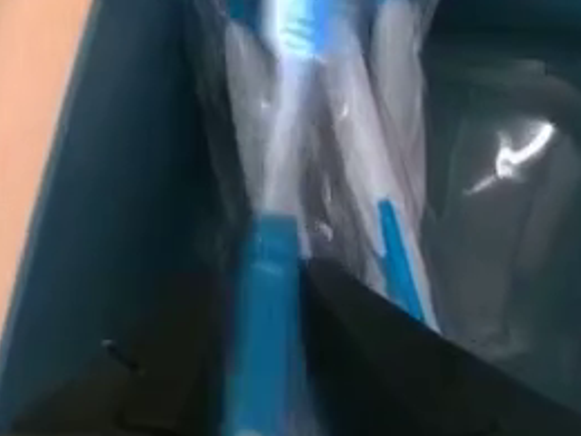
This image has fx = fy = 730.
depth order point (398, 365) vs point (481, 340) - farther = Point (481, 340)
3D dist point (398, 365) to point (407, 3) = 10 centimetres
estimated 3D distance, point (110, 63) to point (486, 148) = 11 centimetres
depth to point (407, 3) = 15 centimetres
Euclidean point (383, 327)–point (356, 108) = 6 centimetres
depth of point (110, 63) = 15 centimetres
